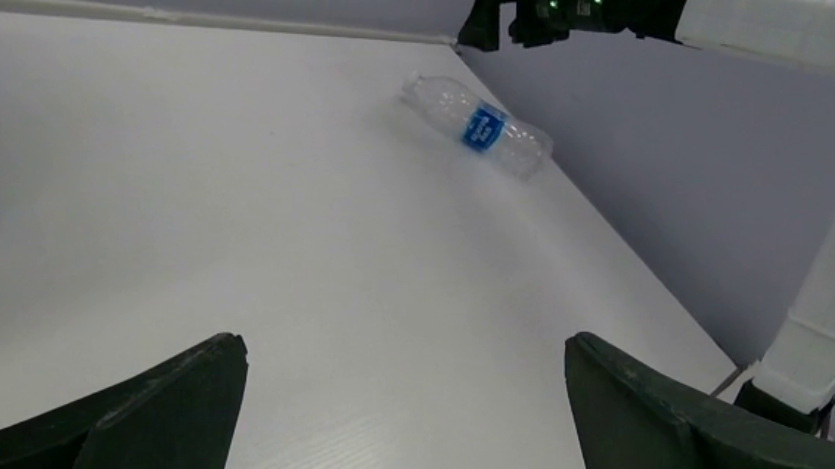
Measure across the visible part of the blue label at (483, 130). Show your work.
Physical size ≈ 6.1 cm
Endpoints: (474, 149), (494, 108)
Size in the image = √((494 − 474)² + (149 − 108)²) = 46 px
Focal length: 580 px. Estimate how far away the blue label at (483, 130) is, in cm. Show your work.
Distance from the camera = focal length × physical size / size in the image = 580 × 6.1 / 46 = 76.9 cm
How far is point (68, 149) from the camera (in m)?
0.496
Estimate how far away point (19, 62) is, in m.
0.532
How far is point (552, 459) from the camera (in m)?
0.535
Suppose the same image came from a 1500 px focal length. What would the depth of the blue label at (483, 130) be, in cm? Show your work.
Distance from the camera = focal length × physical size / size in the image = 1500 × 6.1 / 46 = 198.9 cm
